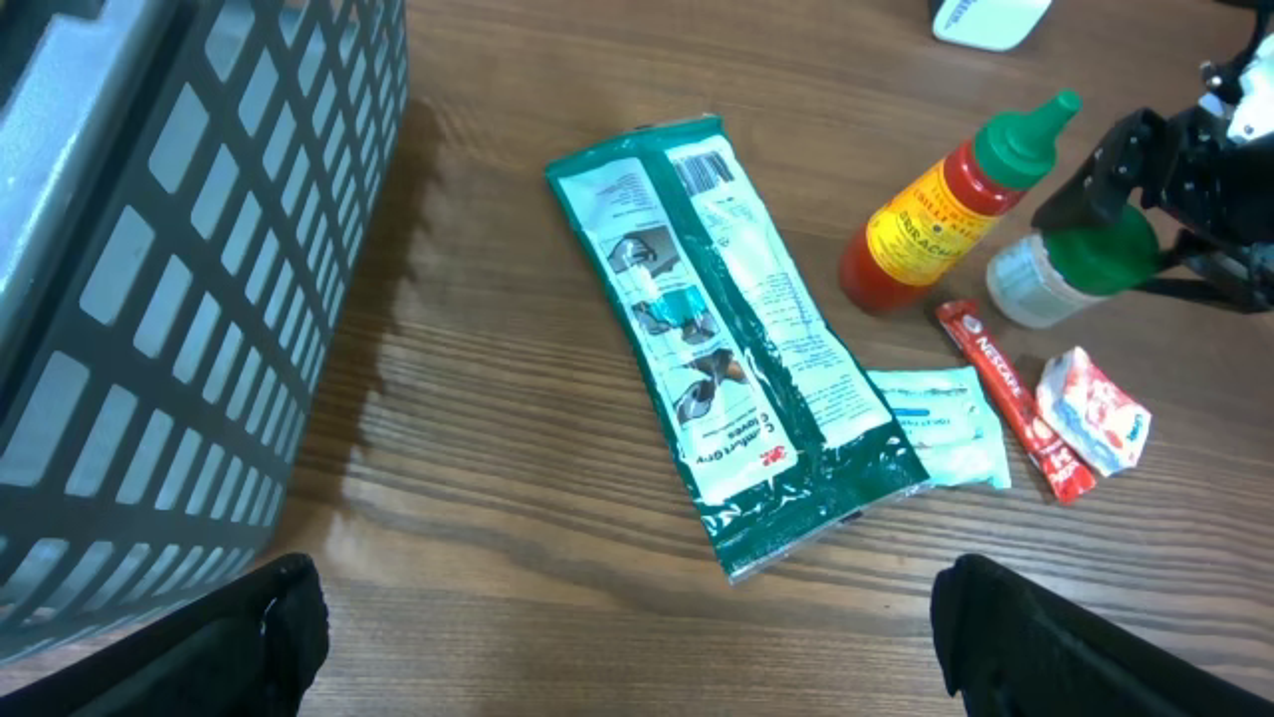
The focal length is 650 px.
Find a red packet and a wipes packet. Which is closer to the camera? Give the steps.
Red packet: pixel (1067, 475), depth ≈ 42.8 cm
Wipes packet: pixel (785, 437), depth ≈ 37.8 cm
Comparison: 37.8 < 42.8
Closer to the camera: wipes packet
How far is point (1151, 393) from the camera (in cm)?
47.6
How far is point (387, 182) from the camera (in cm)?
42.7
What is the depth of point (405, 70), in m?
0.392
